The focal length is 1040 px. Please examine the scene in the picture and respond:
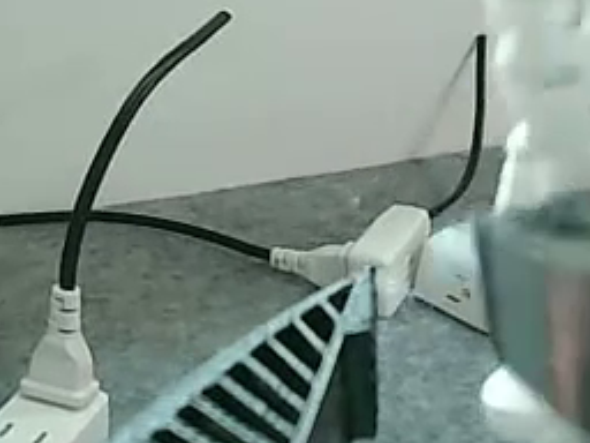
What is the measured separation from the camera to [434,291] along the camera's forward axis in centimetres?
44.4

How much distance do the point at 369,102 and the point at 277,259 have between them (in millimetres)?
103

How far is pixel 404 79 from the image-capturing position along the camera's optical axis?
1.702 feet

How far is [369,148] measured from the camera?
534mm

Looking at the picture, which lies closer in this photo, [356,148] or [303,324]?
[303,324]

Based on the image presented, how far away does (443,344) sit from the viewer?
0.428m

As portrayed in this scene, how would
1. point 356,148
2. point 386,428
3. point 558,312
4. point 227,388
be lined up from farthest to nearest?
1. point 356,148
2. point 386,428
3. point 227,388
4. point 558,312

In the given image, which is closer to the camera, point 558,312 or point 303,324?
point 558,312

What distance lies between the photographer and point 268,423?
0.347ft

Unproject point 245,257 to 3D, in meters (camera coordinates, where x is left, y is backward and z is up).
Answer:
(0.022, -0.473, -0.016)

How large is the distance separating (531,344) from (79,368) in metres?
0.292

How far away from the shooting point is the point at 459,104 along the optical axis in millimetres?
540

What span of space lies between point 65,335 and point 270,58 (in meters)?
0.183

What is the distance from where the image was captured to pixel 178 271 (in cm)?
46.3

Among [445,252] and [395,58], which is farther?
[395,58]

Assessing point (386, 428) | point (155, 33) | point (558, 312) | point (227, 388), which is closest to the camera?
point (558, 312)

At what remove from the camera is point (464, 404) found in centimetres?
39.8

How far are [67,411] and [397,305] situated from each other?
14.1 centimetres

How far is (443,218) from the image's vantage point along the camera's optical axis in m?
0.507

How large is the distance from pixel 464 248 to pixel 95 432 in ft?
0.554

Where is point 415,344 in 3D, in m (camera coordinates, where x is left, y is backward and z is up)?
(-0.049, -0.427, -0.050)

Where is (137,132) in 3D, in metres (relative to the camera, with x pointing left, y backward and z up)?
(0.071, -0.486, 0.041)

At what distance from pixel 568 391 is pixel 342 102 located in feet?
1.451
